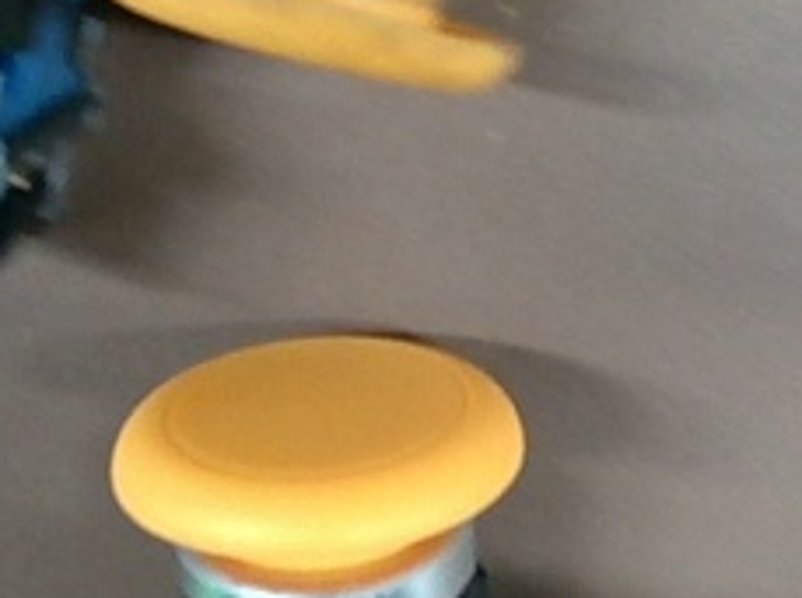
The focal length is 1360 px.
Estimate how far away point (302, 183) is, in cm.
14.7
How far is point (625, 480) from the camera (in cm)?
15.3
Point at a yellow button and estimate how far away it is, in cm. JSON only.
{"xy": [309, 459], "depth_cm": 12.5}
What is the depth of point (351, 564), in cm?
12.3
